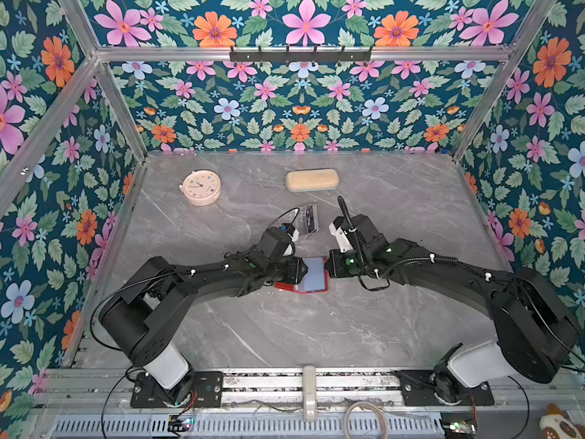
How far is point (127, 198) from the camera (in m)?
1.170
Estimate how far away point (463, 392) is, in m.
0.644
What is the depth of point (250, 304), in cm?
88.8
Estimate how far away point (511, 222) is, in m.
1.000
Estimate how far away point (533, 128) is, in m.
0.903
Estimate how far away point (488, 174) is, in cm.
110.0
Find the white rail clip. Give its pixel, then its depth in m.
(309, 392), 0.717 m
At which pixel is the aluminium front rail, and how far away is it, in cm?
(337, 386), 77.2 cm
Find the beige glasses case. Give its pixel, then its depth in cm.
(306, 179), 110.6 cm
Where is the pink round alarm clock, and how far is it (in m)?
(201, 187), 1.106 m
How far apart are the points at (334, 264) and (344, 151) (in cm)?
59.2
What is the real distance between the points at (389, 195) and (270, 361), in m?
0.634
